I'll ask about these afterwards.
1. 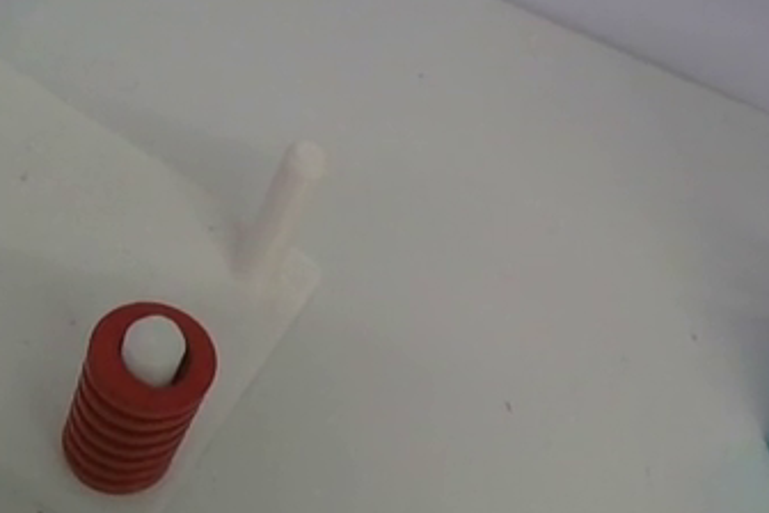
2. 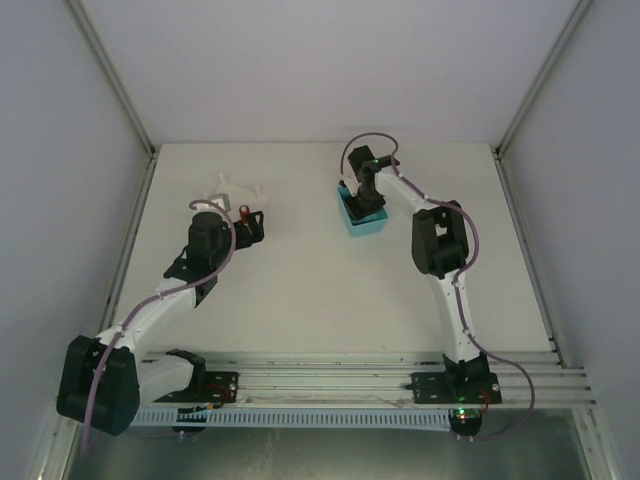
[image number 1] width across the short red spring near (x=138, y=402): 1.1 inches
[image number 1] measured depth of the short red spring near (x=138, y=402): 8.1 inches
